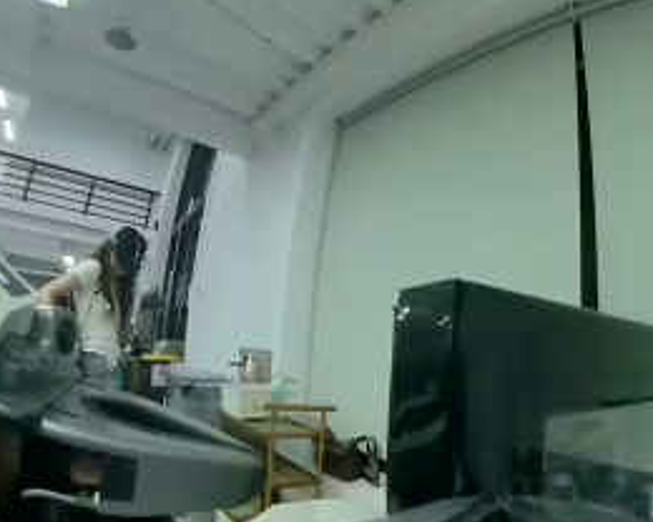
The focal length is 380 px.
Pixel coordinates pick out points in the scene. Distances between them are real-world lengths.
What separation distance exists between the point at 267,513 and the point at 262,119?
274.0cm

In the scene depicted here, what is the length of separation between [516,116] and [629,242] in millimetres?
776

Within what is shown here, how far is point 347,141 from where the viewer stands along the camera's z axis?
8.444 ft

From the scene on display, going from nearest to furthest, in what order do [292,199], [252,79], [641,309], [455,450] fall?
1. [455,450]
2. [641,309]
3. [292,199]
4. [252,79]

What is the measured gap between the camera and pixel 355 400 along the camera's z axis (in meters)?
2.00

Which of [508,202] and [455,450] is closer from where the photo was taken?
[455,450]

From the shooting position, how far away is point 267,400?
194.7cm

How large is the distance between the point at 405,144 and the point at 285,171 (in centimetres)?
102.6

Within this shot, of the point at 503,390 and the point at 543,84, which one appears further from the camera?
the point at 543,84

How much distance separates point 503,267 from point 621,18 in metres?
1.20

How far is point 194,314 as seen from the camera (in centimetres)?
412.5

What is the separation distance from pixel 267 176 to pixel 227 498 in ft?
9.94

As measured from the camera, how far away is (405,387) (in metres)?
0.12

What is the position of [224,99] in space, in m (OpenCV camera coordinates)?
(-0.866, -1.263, 3.198)

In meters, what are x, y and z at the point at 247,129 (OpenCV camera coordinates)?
(-0.712, -1.104, 3.450)

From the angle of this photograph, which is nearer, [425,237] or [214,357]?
[425,237]

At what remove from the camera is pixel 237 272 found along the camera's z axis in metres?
3.22

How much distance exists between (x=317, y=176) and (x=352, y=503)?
6.323 feet

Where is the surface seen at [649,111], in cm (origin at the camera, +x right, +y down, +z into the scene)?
(105.8, -58.4, 96.7)

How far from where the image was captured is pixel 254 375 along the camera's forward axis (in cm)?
246.5

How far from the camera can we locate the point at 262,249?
2864mm

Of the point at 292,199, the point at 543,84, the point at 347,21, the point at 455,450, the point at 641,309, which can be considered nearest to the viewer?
the point at 455,450

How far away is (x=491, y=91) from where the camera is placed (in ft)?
5.29
